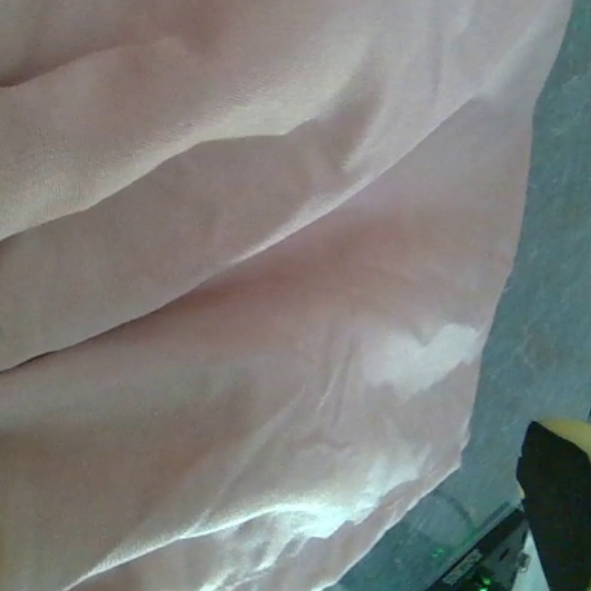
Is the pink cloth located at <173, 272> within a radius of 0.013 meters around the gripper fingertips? no
